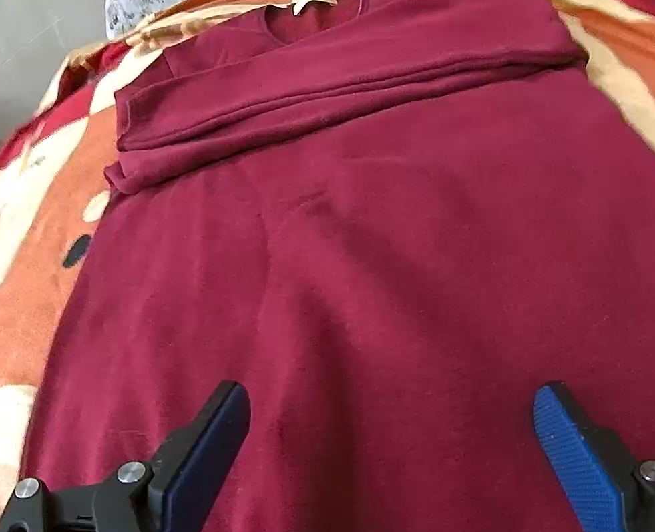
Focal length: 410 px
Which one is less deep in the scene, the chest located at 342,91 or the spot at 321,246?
the spot at 321,246
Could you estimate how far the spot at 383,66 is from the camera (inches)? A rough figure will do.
11 inches
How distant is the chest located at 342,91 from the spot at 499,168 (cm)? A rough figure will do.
14 centimeters
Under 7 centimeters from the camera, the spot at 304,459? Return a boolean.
false
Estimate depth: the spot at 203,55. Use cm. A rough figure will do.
37 centimeters
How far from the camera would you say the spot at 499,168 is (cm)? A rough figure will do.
18 centimeters
